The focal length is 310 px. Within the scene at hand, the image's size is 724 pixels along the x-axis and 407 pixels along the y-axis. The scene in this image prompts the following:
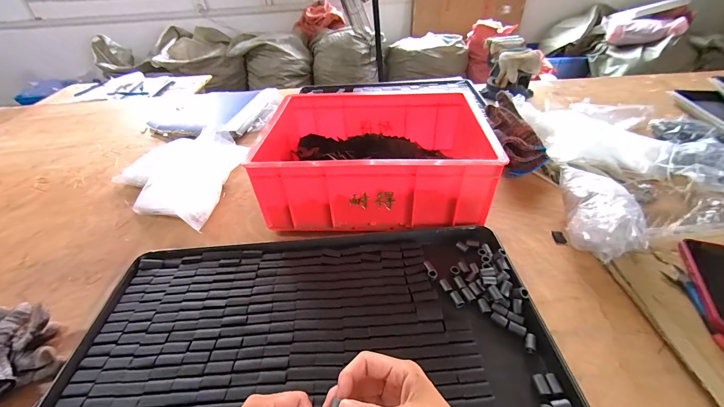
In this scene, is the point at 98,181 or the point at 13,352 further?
the point at 98,181

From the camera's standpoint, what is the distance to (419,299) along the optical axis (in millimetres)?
430

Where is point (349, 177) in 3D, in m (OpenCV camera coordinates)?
(-0.020, -0.041, 0.483)

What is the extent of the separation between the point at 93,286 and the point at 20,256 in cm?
19.7

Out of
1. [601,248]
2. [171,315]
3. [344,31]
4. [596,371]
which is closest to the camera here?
[596,371]

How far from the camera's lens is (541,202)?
0.59 meters

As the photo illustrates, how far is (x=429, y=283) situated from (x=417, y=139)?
0.39 metres

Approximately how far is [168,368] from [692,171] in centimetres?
95.1

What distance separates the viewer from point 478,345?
380 mm

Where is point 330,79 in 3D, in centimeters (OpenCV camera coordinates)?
(-24.3, -96.7, 238.9)

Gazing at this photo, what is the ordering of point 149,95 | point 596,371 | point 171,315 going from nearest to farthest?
point 596,371 < point 171,315 < point 149,95

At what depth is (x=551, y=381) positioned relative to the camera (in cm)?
34.7

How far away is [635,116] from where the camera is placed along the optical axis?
827mm

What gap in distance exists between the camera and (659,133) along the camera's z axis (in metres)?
0.78

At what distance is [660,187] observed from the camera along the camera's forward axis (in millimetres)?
622

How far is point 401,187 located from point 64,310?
1.800 ft

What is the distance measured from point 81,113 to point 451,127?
1.21 meters

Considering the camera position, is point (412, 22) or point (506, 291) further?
point (412, 22)

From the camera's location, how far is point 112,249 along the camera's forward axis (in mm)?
556

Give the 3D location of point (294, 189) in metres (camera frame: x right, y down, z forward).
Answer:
(-0.110, -0.023, 0.501)

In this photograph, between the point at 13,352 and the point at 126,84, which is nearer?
the point at 13,352

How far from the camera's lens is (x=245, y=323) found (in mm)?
416

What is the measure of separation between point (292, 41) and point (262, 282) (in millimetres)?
2219
